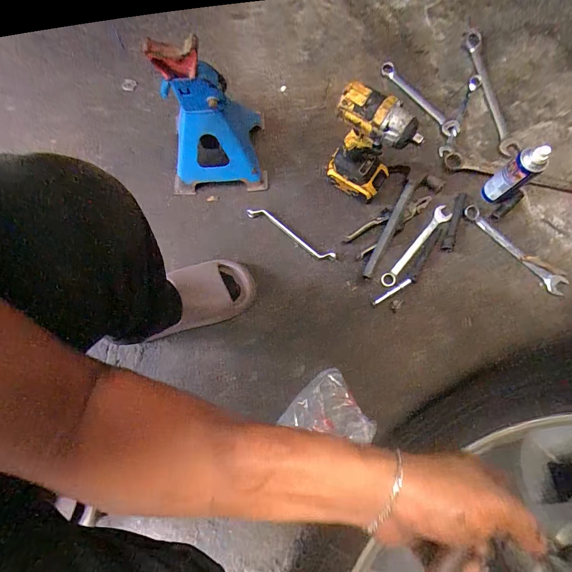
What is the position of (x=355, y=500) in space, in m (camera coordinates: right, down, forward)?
(0.045, 0.140, 0.225)

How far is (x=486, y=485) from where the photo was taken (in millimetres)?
219

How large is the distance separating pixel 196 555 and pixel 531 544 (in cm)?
36.3

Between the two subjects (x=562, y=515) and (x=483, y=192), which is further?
(x=483, y=192)

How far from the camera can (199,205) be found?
29.70 inches

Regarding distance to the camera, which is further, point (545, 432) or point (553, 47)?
point (553, 47)

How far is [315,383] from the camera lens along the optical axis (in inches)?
26.19

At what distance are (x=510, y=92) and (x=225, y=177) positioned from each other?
685 millimetres

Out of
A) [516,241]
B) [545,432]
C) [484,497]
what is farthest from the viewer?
[516,241]

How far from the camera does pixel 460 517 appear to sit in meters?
0.209

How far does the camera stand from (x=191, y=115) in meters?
0.642

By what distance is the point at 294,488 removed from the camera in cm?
23.3

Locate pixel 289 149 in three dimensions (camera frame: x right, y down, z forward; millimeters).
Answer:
(9, -355, 900)

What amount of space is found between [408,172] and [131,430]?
2.261 feet

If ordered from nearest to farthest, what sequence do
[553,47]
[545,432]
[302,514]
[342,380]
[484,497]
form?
[484,497] < [302,514] < [545,432] < [342,380] < [553,47]

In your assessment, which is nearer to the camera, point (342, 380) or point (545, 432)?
point (545, 432)

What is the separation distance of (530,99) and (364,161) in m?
0.492

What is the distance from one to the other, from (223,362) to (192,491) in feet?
1.483

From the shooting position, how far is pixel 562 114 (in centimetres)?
79.3

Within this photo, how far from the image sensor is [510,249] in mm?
713

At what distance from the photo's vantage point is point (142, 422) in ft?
0.788

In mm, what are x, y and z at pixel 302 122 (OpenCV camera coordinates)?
(38, -373, 786)

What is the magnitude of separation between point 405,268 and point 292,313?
0.249m
